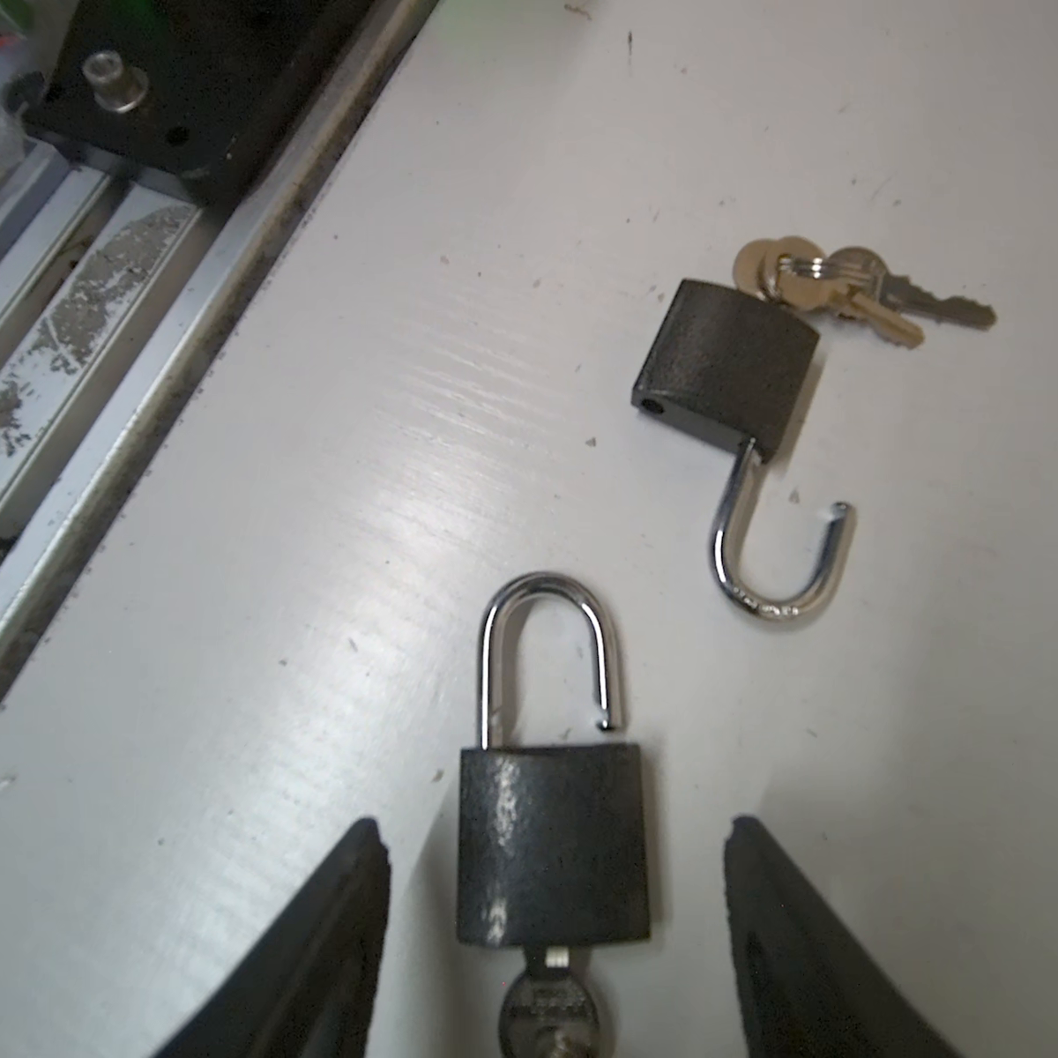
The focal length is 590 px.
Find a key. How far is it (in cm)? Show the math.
Position in the image: (855, 262)
Opposite edges: (829, 255), (982, 328)
Size in the image = sqrt((982 - 829)**2 + (328 - 255)**2) = 170 px
Actual size ~ 3.8 cm
Depth = focal length * actual size / size in the image = 590 * 3.8 / 170 = 13.2 cm
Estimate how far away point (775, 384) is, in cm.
12.3
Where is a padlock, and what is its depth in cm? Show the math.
Position in the image: (549, 802)
Opposite edges: (460, 760), (640, 760)
Size in the image = 640 - 460 = 180 px
Actual size ~ 3.2 cm
Depth = focal length * actual size / size in the image = 590 * 3.2 / 180 = 10.5 cm
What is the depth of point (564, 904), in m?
0.096
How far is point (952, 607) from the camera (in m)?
0.118
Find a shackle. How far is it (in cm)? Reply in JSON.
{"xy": [532, 585], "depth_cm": 12.1}
